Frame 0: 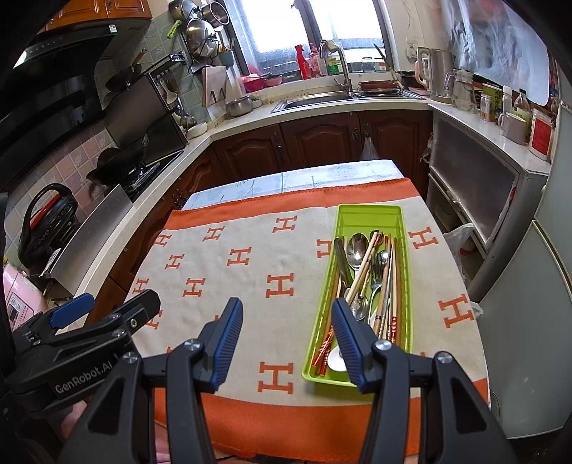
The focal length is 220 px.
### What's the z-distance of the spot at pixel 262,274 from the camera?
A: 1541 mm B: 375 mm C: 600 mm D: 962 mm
B

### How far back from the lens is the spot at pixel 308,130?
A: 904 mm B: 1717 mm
A

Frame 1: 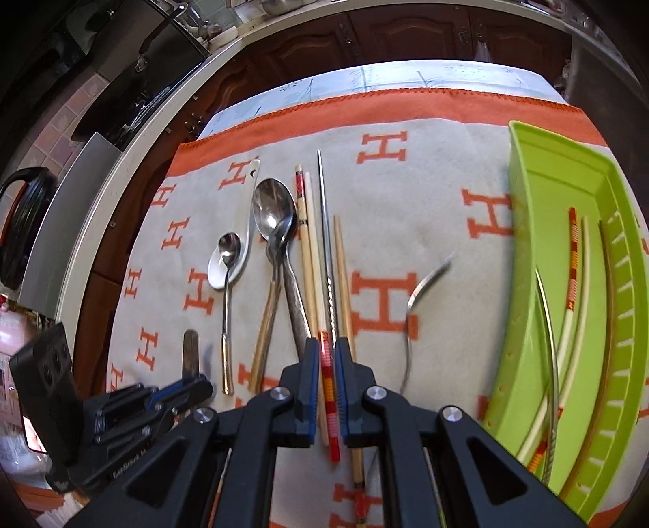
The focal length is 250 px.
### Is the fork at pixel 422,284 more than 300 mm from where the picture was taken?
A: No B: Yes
A

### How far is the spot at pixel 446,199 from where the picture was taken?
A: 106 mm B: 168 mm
B

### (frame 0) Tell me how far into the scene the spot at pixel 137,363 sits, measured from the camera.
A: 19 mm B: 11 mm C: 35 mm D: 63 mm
D

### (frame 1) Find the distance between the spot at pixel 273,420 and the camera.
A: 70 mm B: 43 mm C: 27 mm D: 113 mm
A

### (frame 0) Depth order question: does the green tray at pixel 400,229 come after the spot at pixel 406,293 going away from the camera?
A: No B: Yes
B

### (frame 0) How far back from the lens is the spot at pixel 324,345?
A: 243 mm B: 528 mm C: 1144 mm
A

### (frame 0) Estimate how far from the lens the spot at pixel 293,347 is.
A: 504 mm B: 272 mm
B

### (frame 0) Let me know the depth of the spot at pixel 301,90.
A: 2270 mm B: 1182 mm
B

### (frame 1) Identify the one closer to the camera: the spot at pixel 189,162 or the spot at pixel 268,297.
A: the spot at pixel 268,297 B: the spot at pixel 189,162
A

